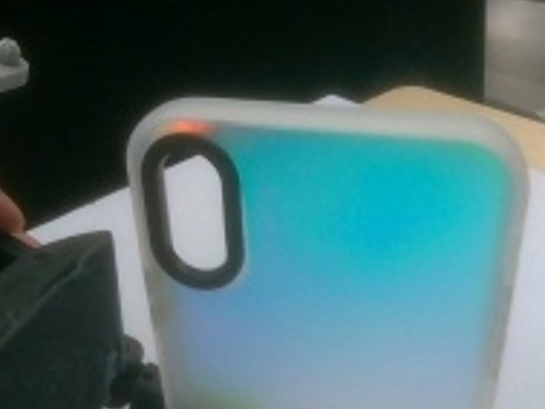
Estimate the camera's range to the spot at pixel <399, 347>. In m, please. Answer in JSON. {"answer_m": 0.121}
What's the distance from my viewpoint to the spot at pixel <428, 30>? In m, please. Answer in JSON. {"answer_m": 1.419}
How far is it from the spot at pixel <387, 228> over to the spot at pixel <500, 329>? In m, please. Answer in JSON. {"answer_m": 0.030}
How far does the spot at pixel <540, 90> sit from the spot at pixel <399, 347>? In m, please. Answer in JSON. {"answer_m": 2.098}
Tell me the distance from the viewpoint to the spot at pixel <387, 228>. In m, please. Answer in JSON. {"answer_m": 0.110}
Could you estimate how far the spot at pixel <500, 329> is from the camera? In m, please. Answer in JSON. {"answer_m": 0.115}
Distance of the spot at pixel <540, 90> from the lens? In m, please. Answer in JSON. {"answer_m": 1.991}
